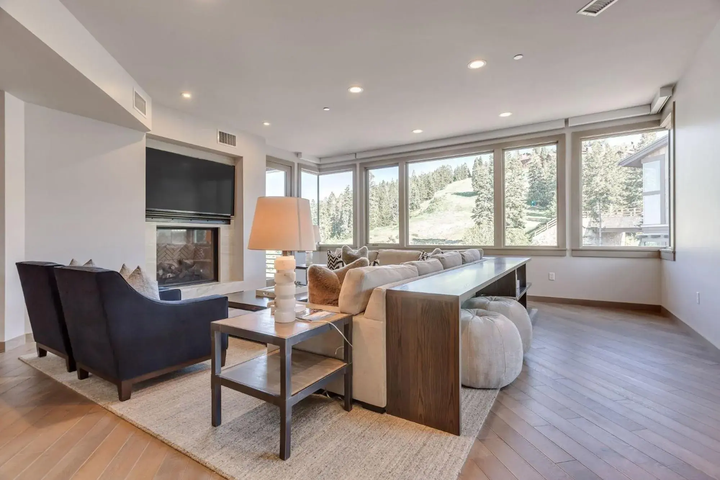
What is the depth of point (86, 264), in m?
2.678
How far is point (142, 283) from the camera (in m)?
2.287
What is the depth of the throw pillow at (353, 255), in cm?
414.1
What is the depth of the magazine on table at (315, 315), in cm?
194.6
